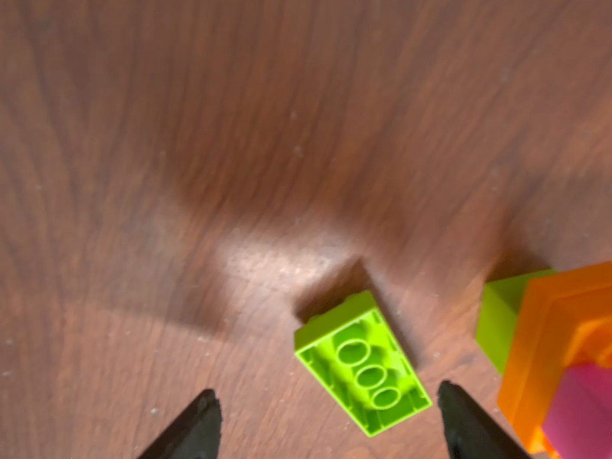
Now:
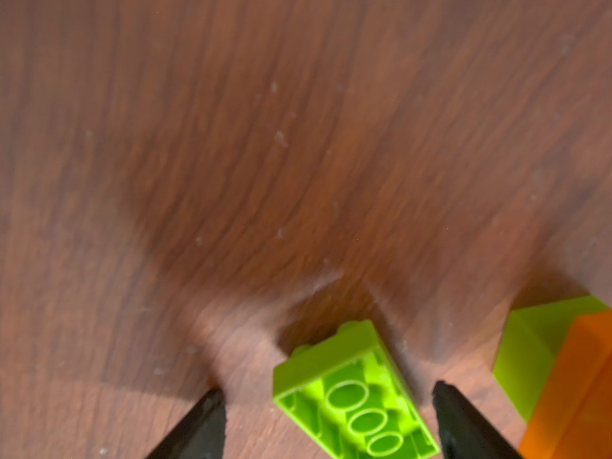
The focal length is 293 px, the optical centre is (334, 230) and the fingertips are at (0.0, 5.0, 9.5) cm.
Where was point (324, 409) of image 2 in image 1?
[335, 367]
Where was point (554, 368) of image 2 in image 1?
[518, 324]
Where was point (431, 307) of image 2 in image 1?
[419, 280]
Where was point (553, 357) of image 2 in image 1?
[516, 315]
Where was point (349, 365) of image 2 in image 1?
[353, 324]
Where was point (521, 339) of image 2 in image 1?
[493, 305]
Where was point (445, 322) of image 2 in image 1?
[431, 294]
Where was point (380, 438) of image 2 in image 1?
[381, 392]
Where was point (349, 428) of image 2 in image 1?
[356, 383]
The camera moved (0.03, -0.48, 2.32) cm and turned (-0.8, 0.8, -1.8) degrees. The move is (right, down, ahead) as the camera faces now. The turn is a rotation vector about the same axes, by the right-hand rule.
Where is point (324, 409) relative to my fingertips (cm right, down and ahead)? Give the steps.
Same point in image 1: (335, 367)
Lens distortion: small
Without the rotation = (335, 367) rotated by (0.8, -0.8, 1.8) degrees = (327, 362)
Shift in y = 362 - 409 = -47 px
Pixels from centre = 362 - 230 = 132 px
Depth = (focal length * move down - pixels from centre * move ahead) / shift = (293 * (-0.48) - 132 * 2.32) / (-47) = (-140.64 - 306.24) / (-47) = -446.88 / (-47) = 9.5 cm
Right of the camera: about -0.3 cm
Down from the camera: about 5.4 cm
Offset = (right, down, depth) - fingertips = (-0.3, 5.4, 9.5) - (0.0, 5.0, 9.5) = (-0.3, 0.4, 0.0) cm
Between the fingers? yes
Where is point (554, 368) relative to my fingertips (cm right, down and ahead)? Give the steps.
Same point in image 1: (518, 324)
Lens distortion: small
Without the rotation = (518, 324) rotated by (0.8, -0.8, 1.8) degrees = (509, 324)
Shift in x = 509 - 554 = -45 px
Pixels from centre = 509 - 334 = 175 px
Depth = (focal length * move right - pixels from centre * move ahead) / shift = (293 * 0.03 - 175 * 2.32) / (-45) = (8.79 - 406) / (-45) = -397.21 / (-45) = 8.8 cm
Right of the camera: about 6.7 cm
Down from the camera: about 3.9 cm
Offset = (right, down, depth) - fingertips = (6.7, 3.9, 8.8) - (0.0, 5.0, 9.5) = (6.7, -1.1, -0.7) cm
Between the fingers? no
